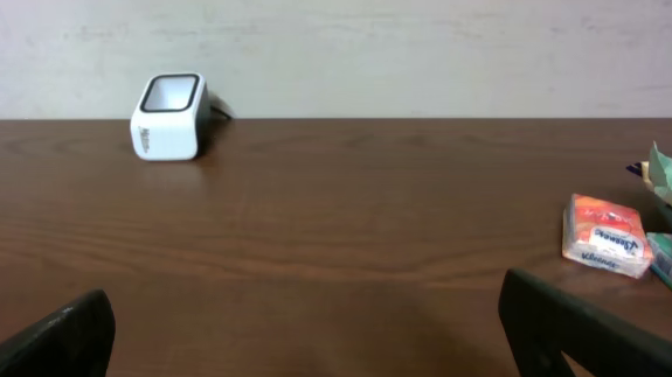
[request] Is the packet at (604, 243) positioned less than 0.2 m from the arm's fingertips?
[reply] nope
